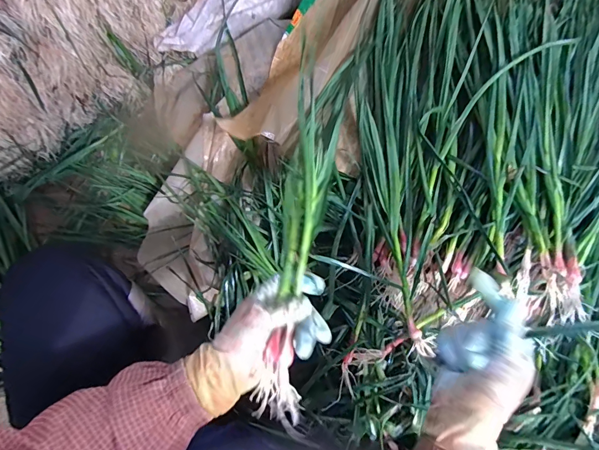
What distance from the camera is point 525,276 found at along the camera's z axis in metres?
0.46

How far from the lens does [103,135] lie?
80.2 centimetres

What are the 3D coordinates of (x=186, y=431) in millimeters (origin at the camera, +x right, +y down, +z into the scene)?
(-104, 190, 344)

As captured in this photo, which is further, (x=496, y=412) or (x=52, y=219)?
(x=52, y=219)

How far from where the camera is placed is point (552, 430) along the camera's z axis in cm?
41.9

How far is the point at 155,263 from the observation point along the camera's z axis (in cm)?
69.0

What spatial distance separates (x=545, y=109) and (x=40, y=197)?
0.92m

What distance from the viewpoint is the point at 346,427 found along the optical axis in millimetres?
479

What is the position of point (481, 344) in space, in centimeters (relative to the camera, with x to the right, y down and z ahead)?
(16.8, 11.0, 34.6)

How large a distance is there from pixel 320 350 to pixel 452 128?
14.55 inches

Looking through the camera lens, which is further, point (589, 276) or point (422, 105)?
point (422, 105)

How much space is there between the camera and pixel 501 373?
0.32 meters

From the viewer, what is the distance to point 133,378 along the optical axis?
1.148 feet

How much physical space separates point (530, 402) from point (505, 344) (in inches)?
6.14

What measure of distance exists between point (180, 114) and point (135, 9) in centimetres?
19.5

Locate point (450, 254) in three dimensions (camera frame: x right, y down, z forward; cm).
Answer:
(20.4, 3.9, 50.4)

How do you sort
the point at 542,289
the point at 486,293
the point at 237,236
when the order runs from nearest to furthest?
the point at 486,293 → the point at 542,289 → the point at 237,236

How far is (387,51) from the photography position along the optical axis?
625mm

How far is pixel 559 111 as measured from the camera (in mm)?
528

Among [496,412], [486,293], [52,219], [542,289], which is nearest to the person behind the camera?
[496,412]

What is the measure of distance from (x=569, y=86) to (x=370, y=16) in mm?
332

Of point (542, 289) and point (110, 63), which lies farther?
point (110, 63)

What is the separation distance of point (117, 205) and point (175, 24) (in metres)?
0.38
